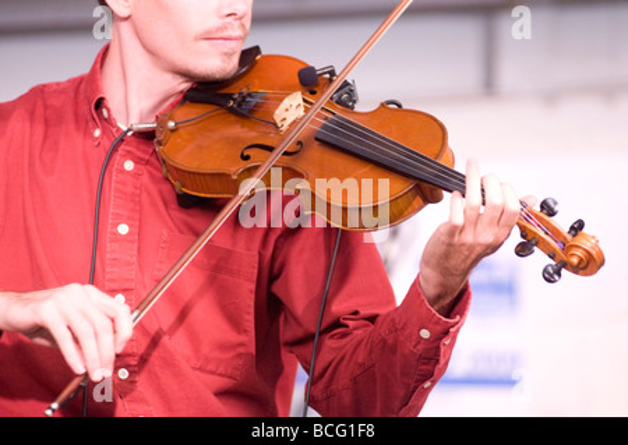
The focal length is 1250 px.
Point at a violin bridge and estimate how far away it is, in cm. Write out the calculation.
Location: (289, 112)
Edges: (279, 131), (300, 94)
Span in pixels = √((300 − 279)² + (131 − 94)²) = 43 px
True span ≈ 4.6 cm
Depth = focal length × true span / span in pixels = 1250 × 4.6 / 43 = 133.7 cm
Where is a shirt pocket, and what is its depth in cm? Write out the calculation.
Location: (208, 306)
Edges: (193, 237), (223, 375)
Span in pixels = √((223 − 193)² + (375 − 237)²) = 141 px
True span ≈ 15.6 cm
Depth = focal length × true span / span in pixels = 1250 × 15.6 / 141 = 138.3 cm
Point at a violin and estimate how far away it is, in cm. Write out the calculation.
Location: (335, 156)
Edges: (172, 110), (595, 240)
Span in pixels = √((595 − 172)² + (240 − 110)²) = 443 px
True span ≈ 45.9 cm
Depth = focal length × true span / span in pixels = 1250 × 45.9 / 443 = 129.5 cm
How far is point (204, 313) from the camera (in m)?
1.370
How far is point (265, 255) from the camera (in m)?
1.392
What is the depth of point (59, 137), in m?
1.425
